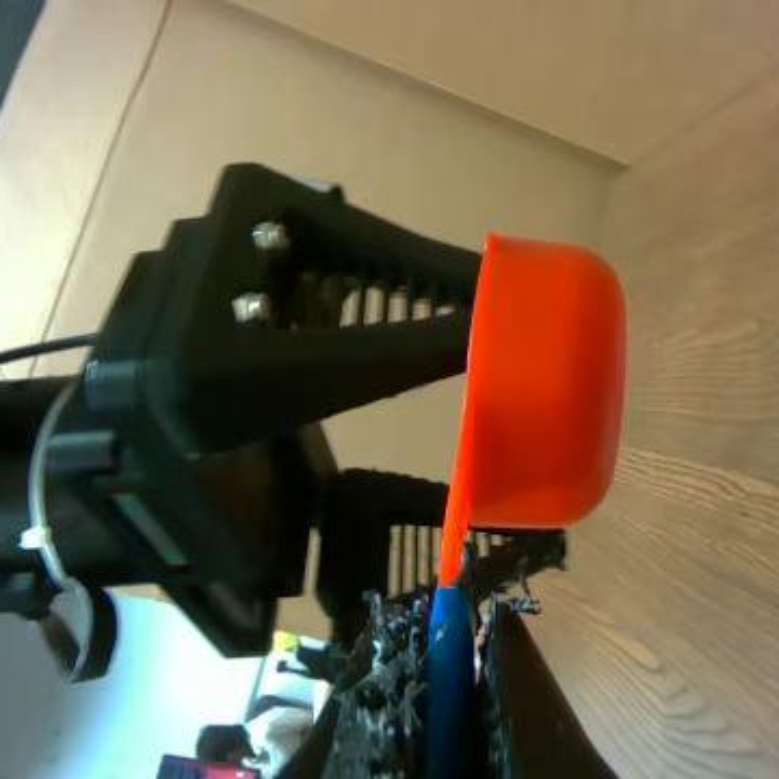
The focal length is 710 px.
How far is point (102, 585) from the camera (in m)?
0.168
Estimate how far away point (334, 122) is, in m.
0.906
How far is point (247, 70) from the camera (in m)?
0.877
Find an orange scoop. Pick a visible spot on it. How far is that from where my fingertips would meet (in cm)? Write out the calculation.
Where the fingertips would meet: pixel (468, 644), depth ≈ 9.5 cm
Orange scoop: pixel (546, 360), depth ≈ 11.2 cm
Ahead = object depth - fingertip depth = 11.2 - 9.5 = 1.7 cm
Right of the fingertips ≈ 1.2 cm
Down from the fingertips ≈ -3.9 cm
Total distance = √(ahead² + right² + down²) = √(1.7² + 1.2² + (-3.9)²) = 4.4 cm
